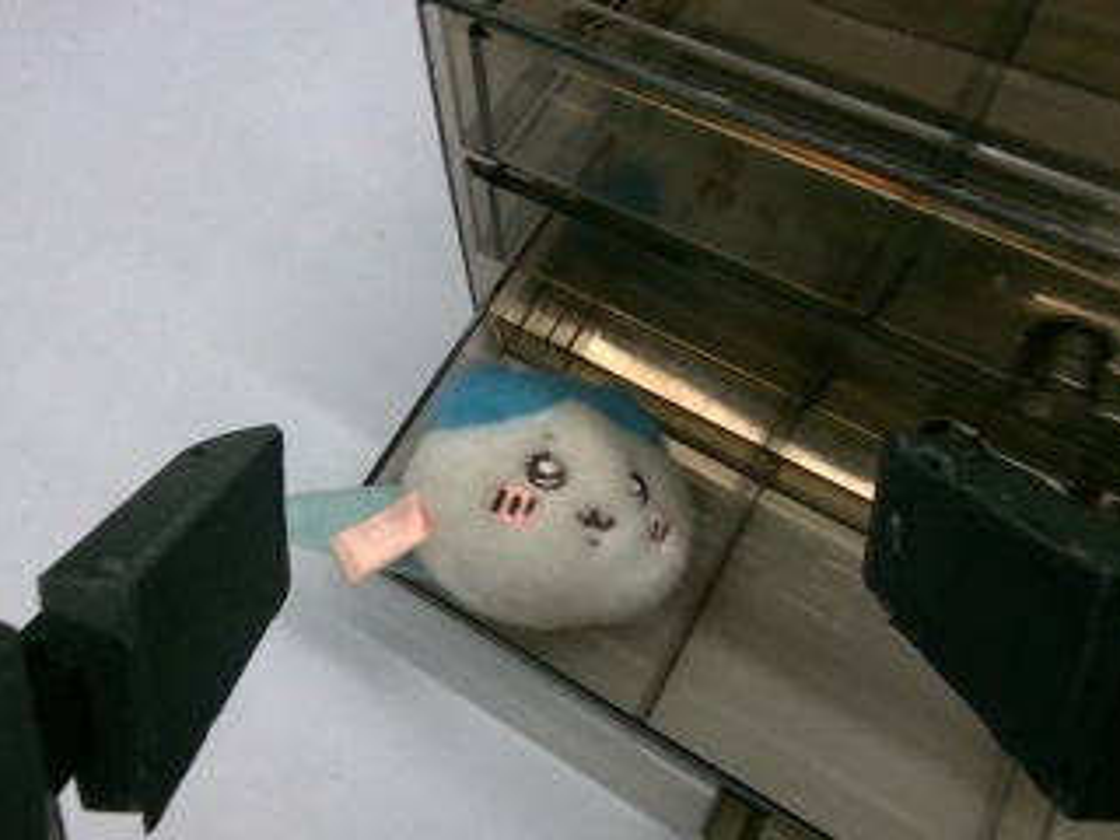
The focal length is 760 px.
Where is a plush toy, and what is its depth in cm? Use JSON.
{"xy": [540, 509], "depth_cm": 14.2}
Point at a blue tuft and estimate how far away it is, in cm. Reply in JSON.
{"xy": [491, 393], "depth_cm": 15.5}
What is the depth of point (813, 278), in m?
0.123
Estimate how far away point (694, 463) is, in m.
0.186
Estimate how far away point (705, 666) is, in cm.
16.8
